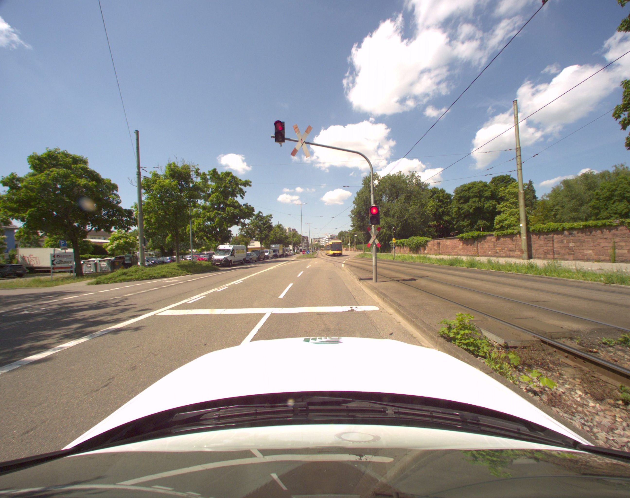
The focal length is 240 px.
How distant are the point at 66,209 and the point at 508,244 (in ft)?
117

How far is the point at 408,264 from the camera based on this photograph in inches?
706

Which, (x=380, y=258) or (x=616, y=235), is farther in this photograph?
(x=380, y=258)

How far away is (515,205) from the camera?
65591mm

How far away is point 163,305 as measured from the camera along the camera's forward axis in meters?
6.82

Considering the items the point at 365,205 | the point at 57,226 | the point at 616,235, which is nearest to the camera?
the point at 616,235

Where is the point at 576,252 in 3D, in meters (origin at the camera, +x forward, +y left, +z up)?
(13.30, -14.50, -0.27)

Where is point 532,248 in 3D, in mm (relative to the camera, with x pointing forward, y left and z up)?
(16009, -14501, -88)

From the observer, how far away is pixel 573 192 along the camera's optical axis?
184 feet

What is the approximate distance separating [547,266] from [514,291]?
16.1 feet

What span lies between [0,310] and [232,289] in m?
7.02

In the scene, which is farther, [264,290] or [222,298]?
[264,290]

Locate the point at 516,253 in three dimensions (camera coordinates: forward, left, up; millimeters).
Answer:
(17338, -14506, -400)

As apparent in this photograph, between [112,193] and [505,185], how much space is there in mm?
96905

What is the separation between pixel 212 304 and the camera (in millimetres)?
6754

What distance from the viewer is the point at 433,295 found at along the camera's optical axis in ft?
21.4

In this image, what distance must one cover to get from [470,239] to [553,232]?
8.11m

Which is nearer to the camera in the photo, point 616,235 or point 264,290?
point 264,290

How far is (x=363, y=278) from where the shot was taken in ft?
34.8

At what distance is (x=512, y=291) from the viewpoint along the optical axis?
670 centimetres

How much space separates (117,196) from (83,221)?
486cm

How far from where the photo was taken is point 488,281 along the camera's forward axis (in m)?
8.48

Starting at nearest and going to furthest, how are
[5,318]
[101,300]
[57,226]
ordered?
[5,318], [101,300], [57,226]
